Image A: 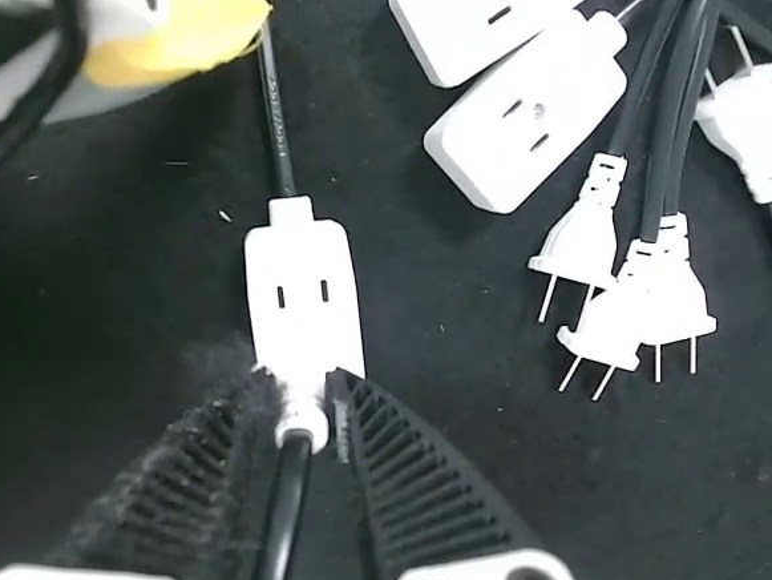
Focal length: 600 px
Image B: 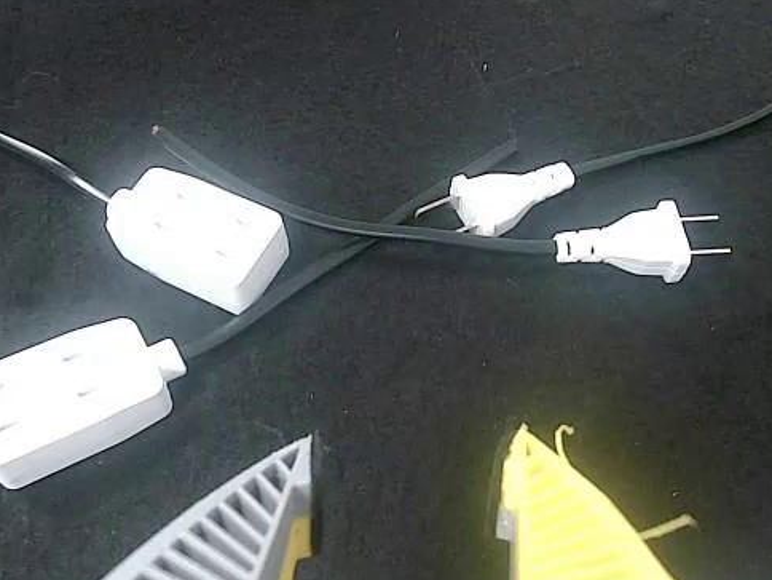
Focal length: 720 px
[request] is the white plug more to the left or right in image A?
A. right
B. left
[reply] A.
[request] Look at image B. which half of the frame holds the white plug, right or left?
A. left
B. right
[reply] A.
